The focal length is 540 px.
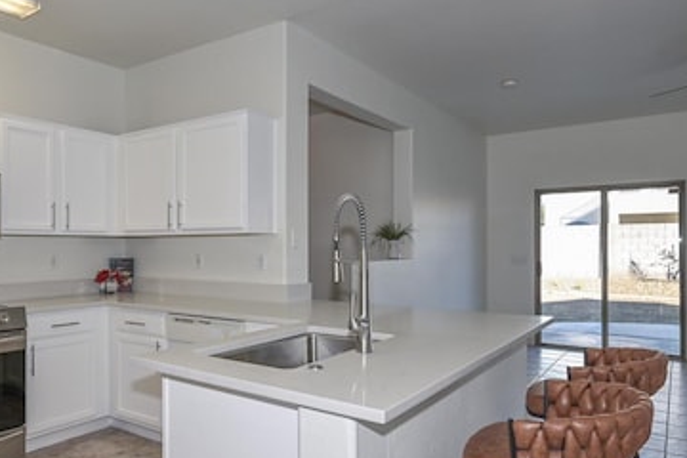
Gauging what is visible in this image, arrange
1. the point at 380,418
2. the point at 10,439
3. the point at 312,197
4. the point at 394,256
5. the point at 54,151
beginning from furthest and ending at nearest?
the point at 312,197
the point at 394,256
the point at 54,151
the point at 10,439
the point at 380,418

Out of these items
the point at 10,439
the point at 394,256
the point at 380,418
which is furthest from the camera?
the point at 394,256

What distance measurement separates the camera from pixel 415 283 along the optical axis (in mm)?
5663

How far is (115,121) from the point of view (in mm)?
4432

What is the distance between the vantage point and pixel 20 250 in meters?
3.64

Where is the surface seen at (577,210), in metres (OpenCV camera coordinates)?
(2.92, -0.21, 7.48)

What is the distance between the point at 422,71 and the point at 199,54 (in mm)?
1985

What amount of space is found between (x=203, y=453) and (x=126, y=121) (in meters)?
3.55

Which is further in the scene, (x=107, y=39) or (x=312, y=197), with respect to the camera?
(x=312, y=197)

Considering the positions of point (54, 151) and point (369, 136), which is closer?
point (54, 151)

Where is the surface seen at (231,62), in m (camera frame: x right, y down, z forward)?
(-0.83, -1.21, 3.92)

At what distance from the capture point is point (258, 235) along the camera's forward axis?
381 centimetres

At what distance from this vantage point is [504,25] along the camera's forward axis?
4031mm

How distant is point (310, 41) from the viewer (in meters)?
3.97

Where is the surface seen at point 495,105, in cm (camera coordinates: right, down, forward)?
(161, -134, 633)

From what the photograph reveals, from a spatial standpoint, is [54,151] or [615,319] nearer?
[54,151]

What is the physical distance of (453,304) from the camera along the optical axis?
663 centimetres

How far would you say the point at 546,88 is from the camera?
5708 millimetres

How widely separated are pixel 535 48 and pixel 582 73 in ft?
3.13

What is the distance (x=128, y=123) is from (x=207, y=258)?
1438 millimetres

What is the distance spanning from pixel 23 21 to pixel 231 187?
1.83 meters

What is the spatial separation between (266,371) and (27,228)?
2573 mm

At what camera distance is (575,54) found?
4714mm
